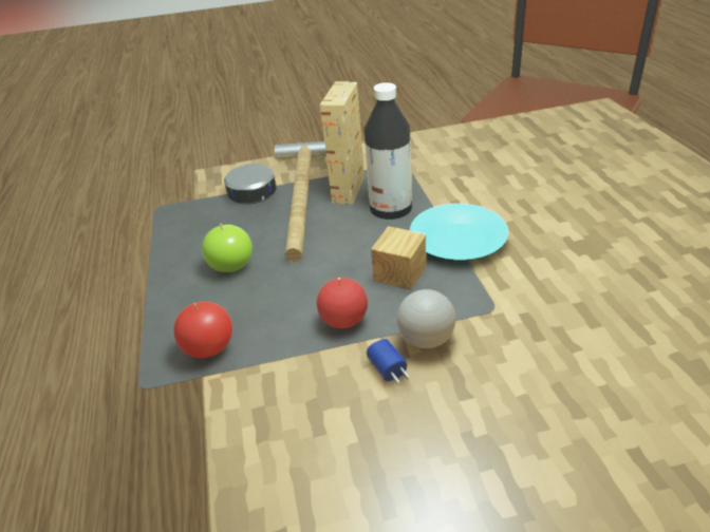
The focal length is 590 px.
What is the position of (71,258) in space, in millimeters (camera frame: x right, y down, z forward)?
(-1010, -28, 2132)

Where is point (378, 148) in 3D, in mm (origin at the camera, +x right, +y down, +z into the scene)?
(35, -171, 851)

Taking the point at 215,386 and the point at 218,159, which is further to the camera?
the point at 218,159

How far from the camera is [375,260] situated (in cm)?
78.1

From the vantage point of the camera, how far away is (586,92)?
1816 millimetres

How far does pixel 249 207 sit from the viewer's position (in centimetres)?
98.6

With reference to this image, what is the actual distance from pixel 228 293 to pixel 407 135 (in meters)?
0.340

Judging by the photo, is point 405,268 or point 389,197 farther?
point 389,197

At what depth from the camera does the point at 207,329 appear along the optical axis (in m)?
0.682

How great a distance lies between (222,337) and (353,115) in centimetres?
42.3

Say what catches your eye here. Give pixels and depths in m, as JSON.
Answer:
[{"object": "plug", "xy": [387, 360], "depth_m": 0.655}, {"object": "can", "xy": [249, 184], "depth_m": 0.976}, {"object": "cube", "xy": [398, 258], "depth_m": 0.760}, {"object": "hammer", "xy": [299, 191], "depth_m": 0.964}]

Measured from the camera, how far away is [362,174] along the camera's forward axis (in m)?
1.020

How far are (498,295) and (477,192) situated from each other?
0.259 m

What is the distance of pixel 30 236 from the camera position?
2265mm

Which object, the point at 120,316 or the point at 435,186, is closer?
the point at 435,186

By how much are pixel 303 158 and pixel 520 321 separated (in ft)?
1.689

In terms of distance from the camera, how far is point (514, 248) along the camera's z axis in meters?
0.841

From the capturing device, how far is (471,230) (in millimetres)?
876
